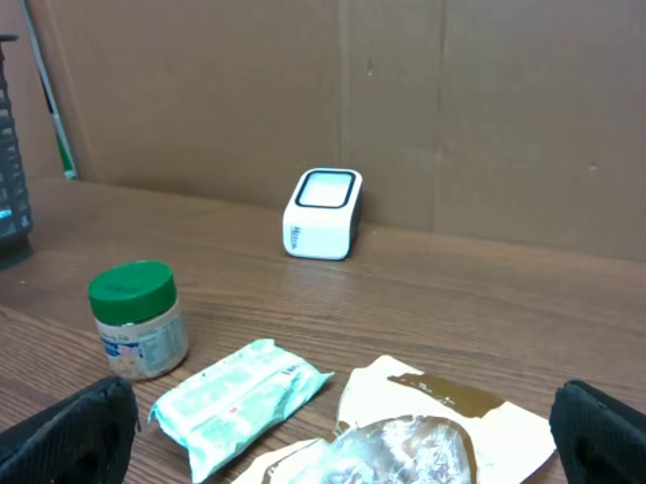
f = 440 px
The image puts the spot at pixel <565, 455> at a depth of 8.7 centimetres.
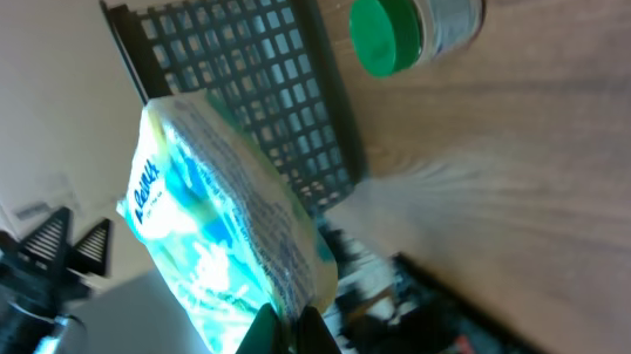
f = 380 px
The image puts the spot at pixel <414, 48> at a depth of 28.9 centimetres.
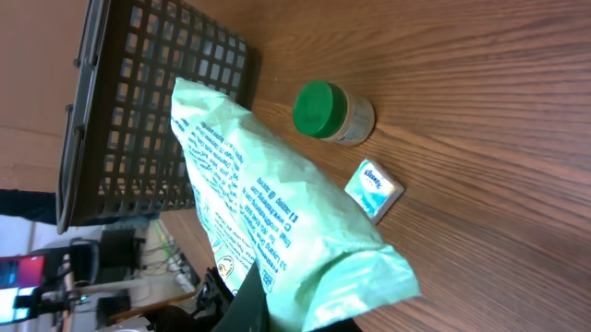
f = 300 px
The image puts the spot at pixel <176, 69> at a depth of 47.4 centimetres.
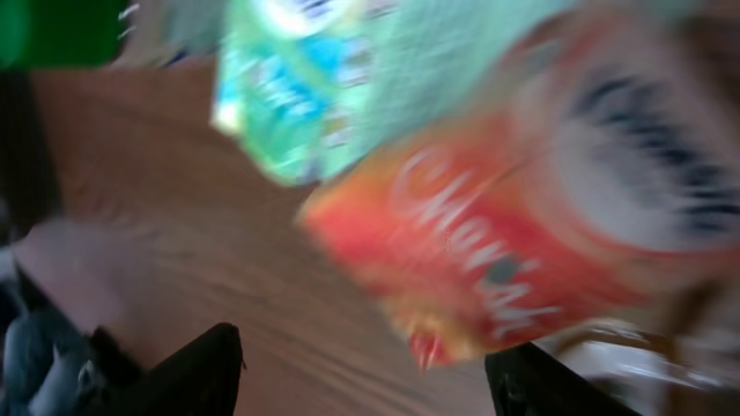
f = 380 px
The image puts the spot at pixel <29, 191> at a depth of 37.2 centimetres.
